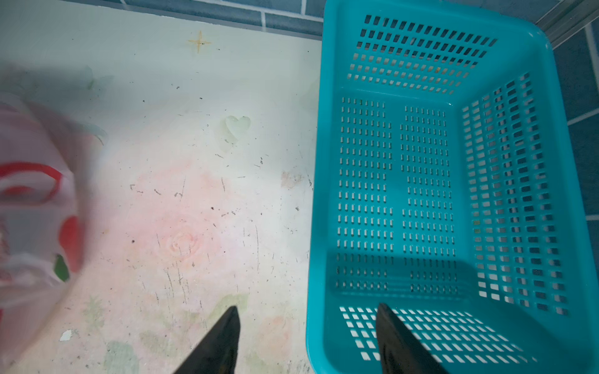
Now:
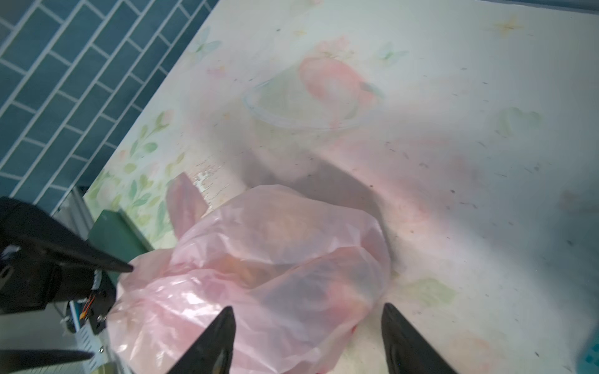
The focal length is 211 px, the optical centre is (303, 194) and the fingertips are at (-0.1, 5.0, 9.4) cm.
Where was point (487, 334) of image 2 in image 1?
[278, 311]
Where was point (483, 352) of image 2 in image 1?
[280, 326]
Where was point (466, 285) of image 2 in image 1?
[252, 283]
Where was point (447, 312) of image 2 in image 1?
[248, 314]
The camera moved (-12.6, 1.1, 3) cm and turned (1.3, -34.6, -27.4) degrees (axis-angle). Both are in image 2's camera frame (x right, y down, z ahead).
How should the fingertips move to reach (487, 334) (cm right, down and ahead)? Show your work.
Same point in image 1: (278, 311)
Lens distortion: small
Corrected for the turn = (278, 311) rotated by (-1.3, 34.6, 27.4) degrees = (350, 327)
Shift in x = 350 - 487 = -137 px
Pixels from centre = 350 - 303 = 47 px
Depth = (focal length * move right - pixels from centre * move ahead) / shift = (211 * (-12.6) - 47 * 3) / (-137) = (-2658.6 - 141) / (-137) = -2799.6 / (-137) = 20.4 cm
Right of the camera ≈ 17.8 cm
Down from the camera ≈ 12.7 cm
Offset = (right, down, depth) - fingertips = (17.8, 12.7, 20.4) - (-0.1, 5.0, 9.4) = (17.9, 7.7, 11.0) cm
Between the fingers? no
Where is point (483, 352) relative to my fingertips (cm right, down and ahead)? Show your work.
Same point in image 1: (280, 326)
Lens distortion: small
Corrected for the turn = (280, 326) rotated by (-1.3, 34.6, 27.4) degrees = (344, 341)
Shift in x = 344 - 483 = -139 px
Pixels from centre = 344 - 303 = 41 px
Depth = (focal length * move right - pixels from centre * move ahead) / shift = (211 * (-12.6) - 41 * 3) / (-139) = (-2658.6 - 123) / (-139) = -2781.6 / (-139) = 20.0 cm
Right of the camera ≈ 17.1 cm
Down from the camera ≈ 14.0 cm
Offset = (right, down, depth) - fingertips = (17.1, 14.0, 20.0) - (-0.1, 5.0, 9.4) = (17.2, 9.0, 10.6) cm
Between the fingers? no
